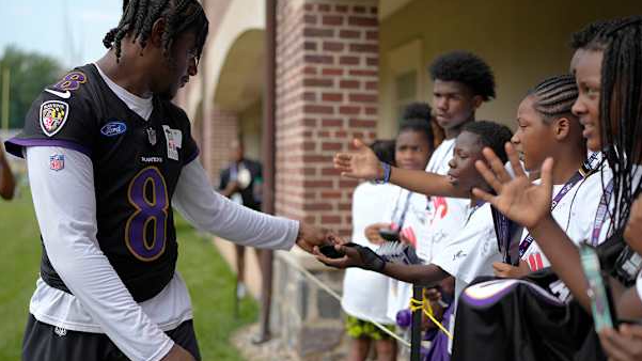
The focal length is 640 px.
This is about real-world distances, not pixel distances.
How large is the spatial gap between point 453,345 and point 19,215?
2138 centimetres

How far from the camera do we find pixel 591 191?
1.94 m

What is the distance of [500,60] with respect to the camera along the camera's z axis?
606 cm

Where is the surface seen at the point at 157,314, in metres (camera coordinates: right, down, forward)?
(-0.56, 0.46, 2.18)

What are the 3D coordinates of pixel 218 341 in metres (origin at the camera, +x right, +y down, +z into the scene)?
(-0.98, 1.53, 6.09)

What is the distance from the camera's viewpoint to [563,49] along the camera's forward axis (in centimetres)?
518

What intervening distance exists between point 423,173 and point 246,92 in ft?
36.3

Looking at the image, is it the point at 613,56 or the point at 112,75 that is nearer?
the point at 613,56

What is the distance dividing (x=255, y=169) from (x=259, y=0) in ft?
8.91

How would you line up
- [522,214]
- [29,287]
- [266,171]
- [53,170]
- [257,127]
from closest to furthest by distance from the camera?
[522,214]
[53,170]
[266,171]
[29,287]
[257,127]

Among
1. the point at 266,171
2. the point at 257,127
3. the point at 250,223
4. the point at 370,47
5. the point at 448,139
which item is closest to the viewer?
the point at 250,223

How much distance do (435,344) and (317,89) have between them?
98.3 inches

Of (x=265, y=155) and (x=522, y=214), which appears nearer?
(x=522, y=214)

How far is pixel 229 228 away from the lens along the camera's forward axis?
2.67m

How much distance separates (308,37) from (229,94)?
28.3 ft

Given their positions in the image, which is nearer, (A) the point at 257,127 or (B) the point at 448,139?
(B) the point at 448,139

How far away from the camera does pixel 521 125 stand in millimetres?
2258

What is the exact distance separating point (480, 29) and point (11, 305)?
626cm

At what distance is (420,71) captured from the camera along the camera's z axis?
25.1ft

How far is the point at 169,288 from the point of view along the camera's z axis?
2271 mm

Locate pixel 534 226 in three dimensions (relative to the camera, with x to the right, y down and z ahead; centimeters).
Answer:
(51, 11, 154)

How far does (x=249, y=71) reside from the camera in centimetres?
1157

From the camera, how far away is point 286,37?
5.61m
